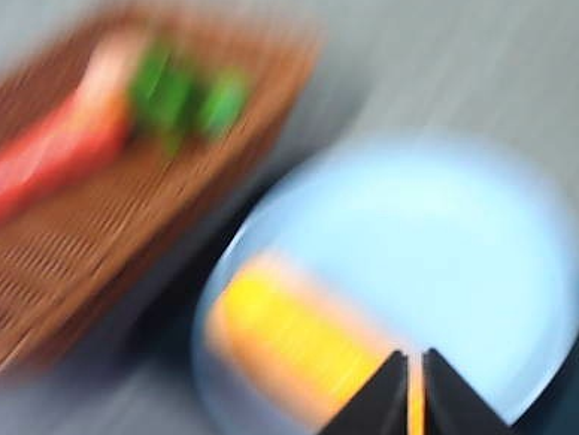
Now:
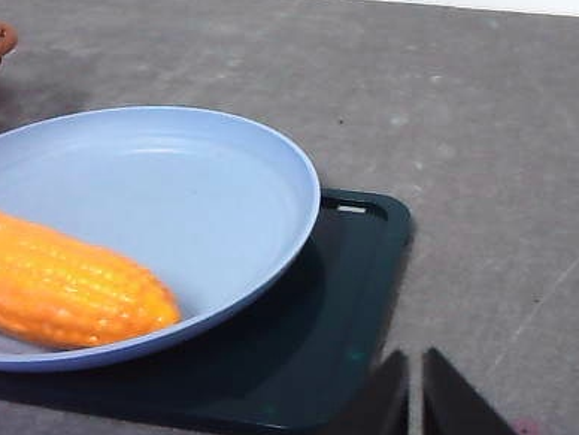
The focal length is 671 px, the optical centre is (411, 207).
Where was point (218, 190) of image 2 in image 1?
[483, 244]
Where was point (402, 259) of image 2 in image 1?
out of view
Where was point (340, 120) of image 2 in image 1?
out of view
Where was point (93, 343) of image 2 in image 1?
out of view
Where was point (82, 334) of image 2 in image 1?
hidden
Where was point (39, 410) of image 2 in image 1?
out of view
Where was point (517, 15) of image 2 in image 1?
out of view
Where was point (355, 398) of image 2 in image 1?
on the gripper
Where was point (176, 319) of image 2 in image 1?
hidden
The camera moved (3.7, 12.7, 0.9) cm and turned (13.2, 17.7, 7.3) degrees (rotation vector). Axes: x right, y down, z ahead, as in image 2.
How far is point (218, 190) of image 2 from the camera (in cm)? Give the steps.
Match in image 1: (483, 244)
Lens distortion: small
Corrected for the turn = (483, 244) rotated by (-13.2, -17.7, -7.3) degrees = (287, 410)
Parallax in y = 410 - 190 = 220 px
Pixels from centre = 410 - 207 = 203 px
Depth = (focal length · move down - pixels from centre · move ahead) / parallax = (671 · 12.7 - 203 · 0.9) / 220 = (8521.7 - 182.7) / 220 = 8339 / 220 = 37.9 cm
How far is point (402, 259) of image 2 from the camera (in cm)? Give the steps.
Match in image 1: out of view, so can't triangulate
Depth ≈ 34.3 cm
